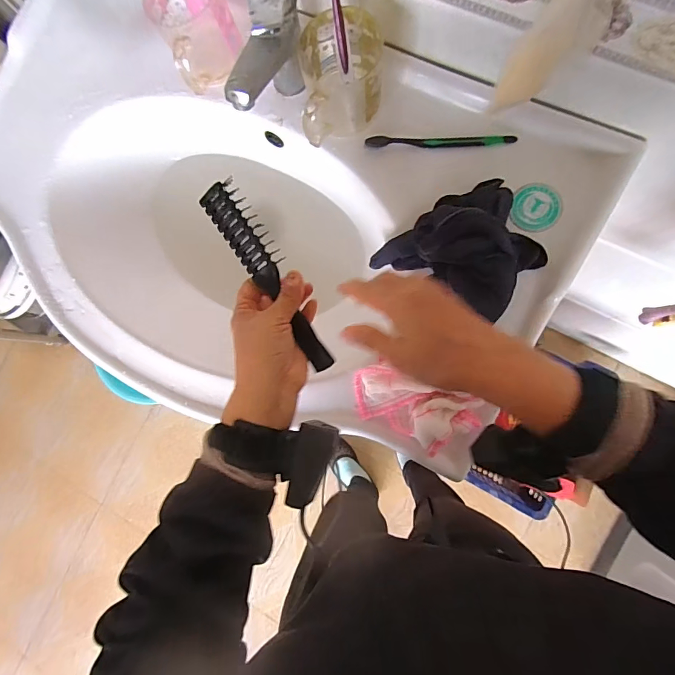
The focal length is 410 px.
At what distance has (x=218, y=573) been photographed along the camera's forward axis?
0.963 ft

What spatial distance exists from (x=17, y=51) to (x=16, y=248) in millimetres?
266

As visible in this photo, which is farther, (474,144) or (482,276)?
(474,144)

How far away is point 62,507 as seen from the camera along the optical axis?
1.427 m

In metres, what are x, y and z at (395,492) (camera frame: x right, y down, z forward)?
(0.175, 0.490, 1.270)

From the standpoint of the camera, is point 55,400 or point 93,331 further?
point 55,400

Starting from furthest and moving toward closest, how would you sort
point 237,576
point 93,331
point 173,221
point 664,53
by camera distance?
point 173,221
point 93,331
point 664,53
point 237,576

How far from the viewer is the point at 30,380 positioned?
145.6 cm

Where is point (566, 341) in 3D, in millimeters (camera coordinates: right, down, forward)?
(672, 16, 1247)

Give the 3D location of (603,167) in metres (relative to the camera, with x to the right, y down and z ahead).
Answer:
(0.277, -0.178, 0.449)

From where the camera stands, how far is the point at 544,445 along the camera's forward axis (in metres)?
0.291

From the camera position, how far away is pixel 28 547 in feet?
4.620

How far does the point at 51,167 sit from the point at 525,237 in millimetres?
632

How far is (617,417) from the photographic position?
0.267 m

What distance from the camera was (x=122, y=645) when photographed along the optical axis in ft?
0.858

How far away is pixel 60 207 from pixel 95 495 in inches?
50.99

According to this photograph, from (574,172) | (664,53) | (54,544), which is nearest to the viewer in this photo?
(664,53)

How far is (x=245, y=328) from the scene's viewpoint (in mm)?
359

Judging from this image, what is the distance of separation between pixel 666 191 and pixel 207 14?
567 millimetres

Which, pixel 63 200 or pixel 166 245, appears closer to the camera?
pixel 63 200

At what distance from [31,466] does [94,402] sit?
0.323 m

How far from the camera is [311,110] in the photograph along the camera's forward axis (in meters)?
0.426

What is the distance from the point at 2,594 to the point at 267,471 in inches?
70.57
